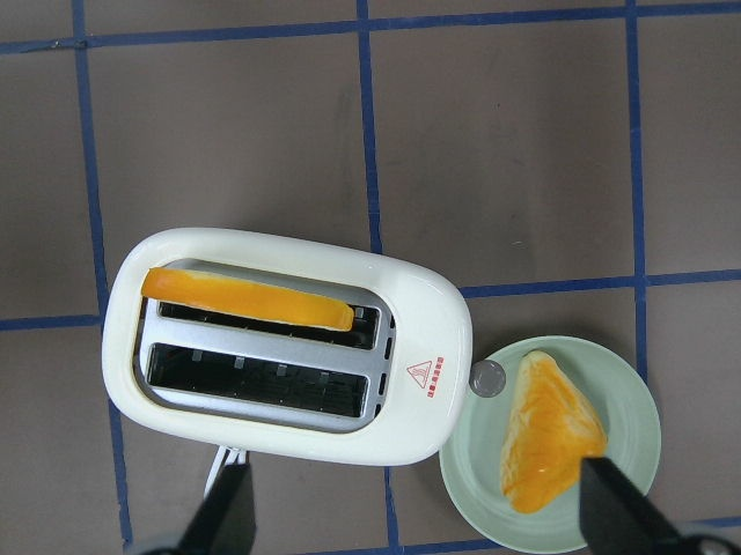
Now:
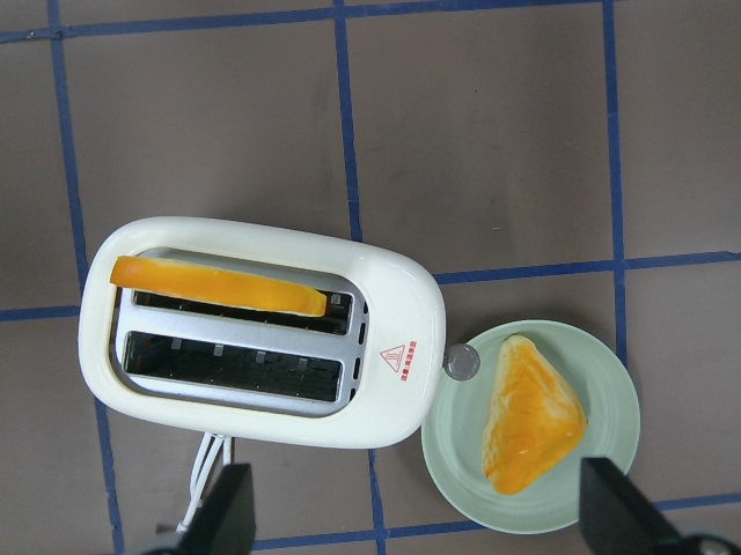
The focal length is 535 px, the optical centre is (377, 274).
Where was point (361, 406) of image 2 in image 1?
[387, 422]
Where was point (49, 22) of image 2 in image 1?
[74, 32]
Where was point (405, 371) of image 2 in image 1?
[432, 388]
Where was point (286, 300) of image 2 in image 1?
[318, 314]
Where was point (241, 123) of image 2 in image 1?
[263, 134]
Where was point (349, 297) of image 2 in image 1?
[375, 311]
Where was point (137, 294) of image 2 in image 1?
[162, 305]
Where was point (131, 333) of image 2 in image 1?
[155, 345]
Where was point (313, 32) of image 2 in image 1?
[336, 45]
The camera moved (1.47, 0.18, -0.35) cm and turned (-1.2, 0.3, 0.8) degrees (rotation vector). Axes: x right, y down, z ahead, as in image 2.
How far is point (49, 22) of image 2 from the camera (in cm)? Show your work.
Match in image 1: (74, 32)
Lens distortion: small
Without the rotation = (74, 32) rotated by (1.2, -0.3, -0.8) degrees = (64, 22)
Shift in x = 64 - 49 = 15 px
Pixels from centre = 64 - 377 = -313 px
Depth = (focal length * move right - pixels from centre * move ahead) / shift = (535 * 1.47 - (-313) * (-0.35)) / 15 = (786.45 - 109.55) / 15 = 676.9 / 15 = 45.1 cm
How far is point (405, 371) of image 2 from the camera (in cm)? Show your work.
Match in image 1: (432, 388)
Lens distortion: small
Without the rotation = (432, 388) rotated by (1.2, -0.3, -0.8) degrees = (430, 376)
Shift in x = 430 - 405 = 25 px
Pixels from centre = 430 - 377 = 53 px
Depth = (focal length * move right - pixels from centre * move ahead) / shift = (535 * 1.47 - 53 * (-0.35)) / 25 = (786.45 - (-18.55)) / 25 = 805 / 25 = 32.2 cm
